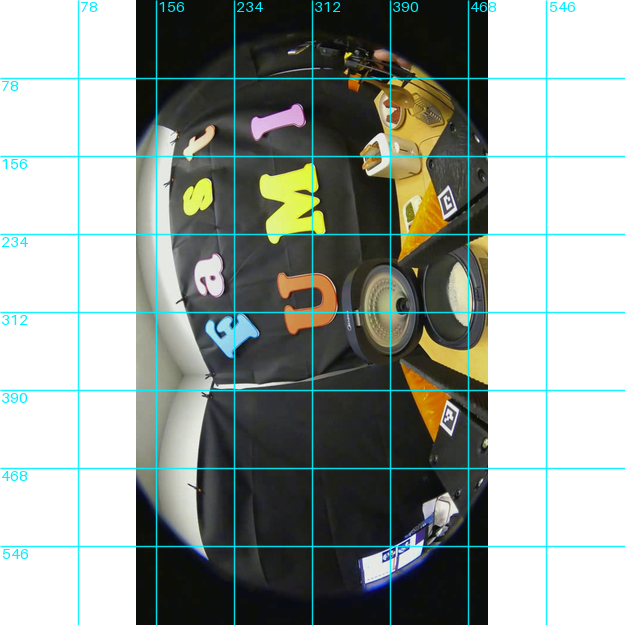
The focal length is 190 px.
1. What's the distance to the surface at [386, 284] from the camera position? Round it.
Approximately 37 cm.
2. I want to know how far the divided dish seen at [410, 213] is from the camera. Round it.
49 cm, roughly.
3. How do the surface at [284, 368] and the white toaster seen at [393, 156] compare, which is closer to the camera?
The white toaster seen at [393, 156] sits closer.
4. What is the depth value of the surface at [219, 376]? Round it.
Its depth is about 109 cm.
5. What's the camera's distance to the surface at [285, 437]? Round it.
It's about 79 cm away.
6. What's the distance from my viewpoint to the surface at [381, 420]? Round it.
75 cm or so.
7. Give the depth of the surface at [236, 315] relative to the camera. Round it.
Approximately 95 cm.
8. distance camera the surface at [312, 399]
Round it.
94 cm from the camera.
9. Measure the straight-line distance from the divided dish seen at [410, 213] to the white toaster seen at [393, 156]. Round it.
It's about 24 cm.
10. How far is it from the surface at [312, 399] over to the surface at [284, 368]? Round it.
I'd say 26 cm.
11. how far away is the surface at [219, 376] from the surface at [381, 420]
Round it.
approx 115 cm
